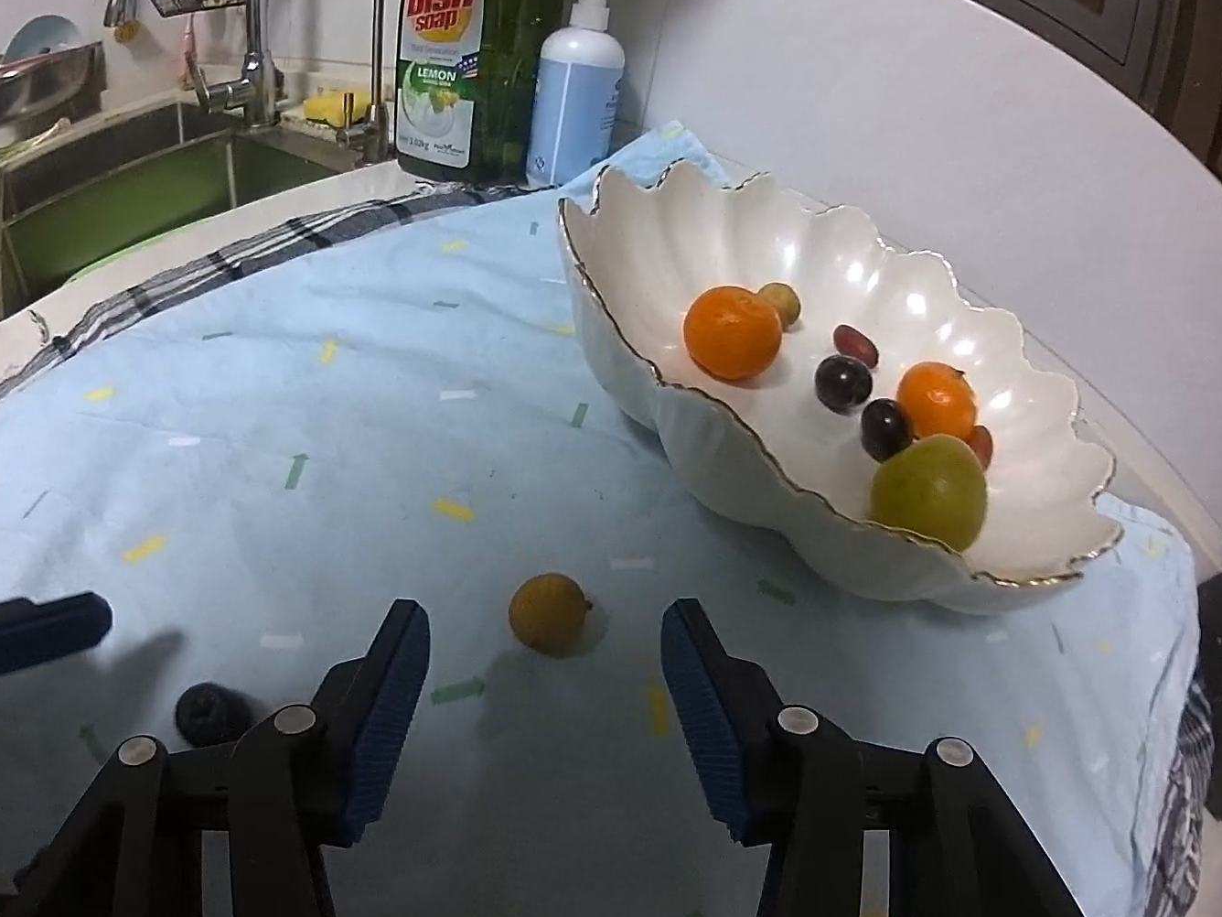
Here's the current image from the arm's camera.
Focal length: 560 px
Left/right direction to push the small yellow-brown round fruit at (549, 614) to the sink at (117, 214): left.
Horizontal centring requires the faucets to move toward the right.
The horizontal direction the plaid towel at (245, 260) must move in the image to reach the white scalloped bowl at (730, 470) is right.
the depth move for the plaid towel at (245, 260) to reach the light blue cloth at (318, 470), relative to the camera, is closer
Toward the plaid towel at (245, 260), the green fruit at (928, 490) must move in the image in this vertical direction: up.
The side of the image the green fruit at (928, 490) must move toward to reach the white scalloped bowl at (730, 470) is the left.
